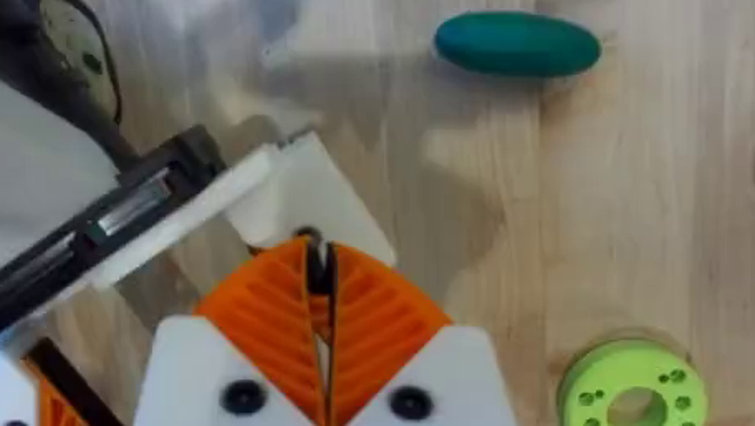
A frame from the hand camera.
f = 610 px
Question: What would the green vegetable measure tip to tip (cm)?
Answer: 9.2

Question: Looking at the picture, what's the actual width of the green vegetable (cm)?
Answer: 3.3

